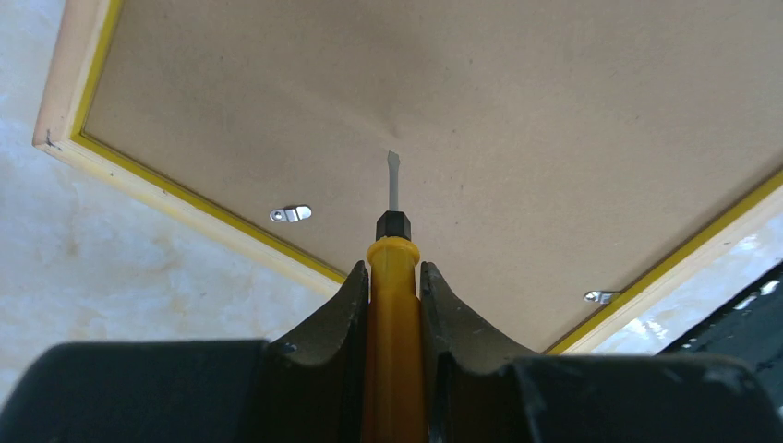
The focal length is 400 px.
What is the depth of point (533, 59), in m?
0.183
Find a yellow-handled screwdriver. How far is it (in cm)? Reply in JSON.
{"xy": [395, 424], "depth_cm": 9.0}
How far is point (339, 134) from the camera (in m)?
0.201
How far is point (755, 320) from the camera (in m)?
0.273
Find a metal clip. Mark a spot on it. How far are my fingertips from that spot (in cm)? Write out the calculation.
Where the fingertips would meet: pixel (398, 273), depth ≈ 14.9 cm
Metal clip: pixel (289, 214), depth ≈ 22.6 cm
Ahead = object depth − fingertip depth = 22.6 − 14.9 = 7.7 cm
Right of the fingertips ≈ -6.1 cm
Down from the fingertips ≈ -2.3 cm
Straight-line distance = √(ahead² + right² + down²) = √(7.7² + (-6.1)² + (-2.3)²) = 10.1 cm
